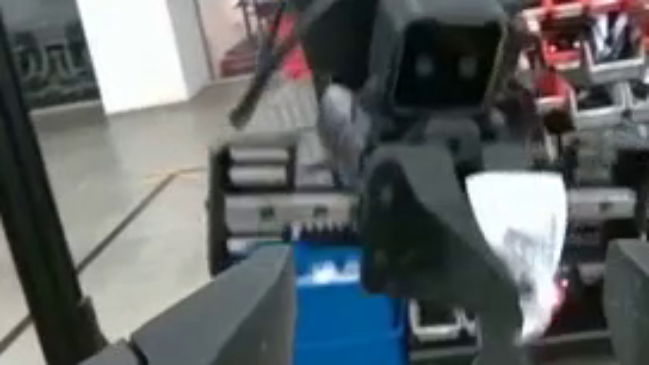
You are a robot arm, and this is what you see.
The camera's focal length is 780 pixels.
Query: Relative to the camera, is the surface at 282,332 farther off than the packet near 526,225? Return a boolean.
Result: false
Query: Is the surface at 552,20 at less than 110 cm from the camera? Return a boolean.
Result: false
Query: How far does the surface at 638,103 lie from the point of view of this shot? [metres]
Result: 2.091 m
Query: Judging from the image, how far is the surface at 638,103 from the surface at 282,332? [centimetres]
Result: 220.0 cm
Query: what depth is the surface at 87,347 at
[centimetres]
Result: 65.8 cm
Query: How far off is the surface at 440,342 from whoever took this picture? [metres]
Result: 2.404 m
